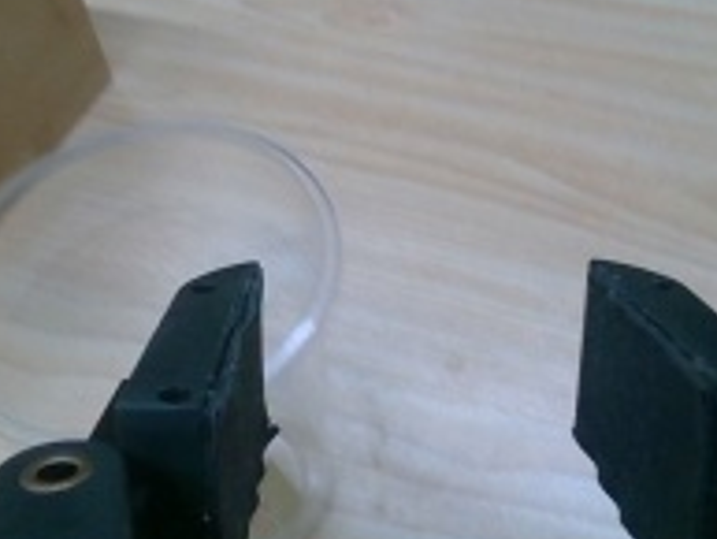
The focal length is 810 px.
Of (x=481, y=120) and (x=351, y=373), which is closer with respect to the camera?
(x=351, y=373)

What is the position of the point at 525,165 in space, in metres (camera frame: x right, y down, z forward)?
(0.057, -0.035, 0.276)

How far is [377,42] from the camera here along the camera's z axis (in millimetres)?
324

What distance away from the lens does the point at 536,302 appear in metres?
0.24

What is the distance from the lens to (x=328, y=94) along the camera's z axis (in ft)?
1.00

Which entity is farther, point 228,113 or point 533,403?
point 228,113

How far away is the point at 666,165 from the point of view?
27.1cm

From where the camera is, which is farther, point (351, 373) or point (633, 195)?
point (633, 195)

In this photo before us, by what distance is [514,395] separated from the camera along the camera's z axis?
223mm

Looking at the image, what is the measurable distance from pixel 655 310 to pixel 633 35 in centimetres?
25.9

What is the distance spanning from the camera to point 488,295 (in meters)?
0.24

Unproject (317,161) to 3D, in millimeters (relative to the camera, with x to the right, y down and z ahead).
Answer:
(-14, -38, 285)

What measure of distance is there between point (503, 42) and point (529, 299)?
0.12 m

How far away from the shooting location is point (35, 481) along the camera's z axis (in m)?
0.07

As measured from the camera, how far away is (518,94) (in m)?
0.30

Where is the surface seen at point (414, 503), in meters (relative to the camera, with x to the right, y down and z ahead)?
(0.014, 0.060, 0.206)

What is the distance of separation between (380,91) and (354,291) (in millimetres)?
94

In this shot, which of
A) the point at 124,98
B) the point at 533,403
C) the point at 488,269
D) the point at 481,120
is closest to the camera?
the point at 533,403

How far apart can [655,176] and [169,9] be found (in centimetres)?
21.4

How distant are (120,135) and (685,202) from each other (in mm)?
200

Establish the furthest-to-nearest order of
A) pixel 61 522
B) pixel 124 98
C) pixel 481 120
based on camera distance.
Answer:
pixel 124 98
pixel 481 120
pixel 61 522

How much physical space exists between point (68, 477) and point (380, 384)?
0.16 metres

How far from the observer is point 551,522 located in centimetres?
20.1
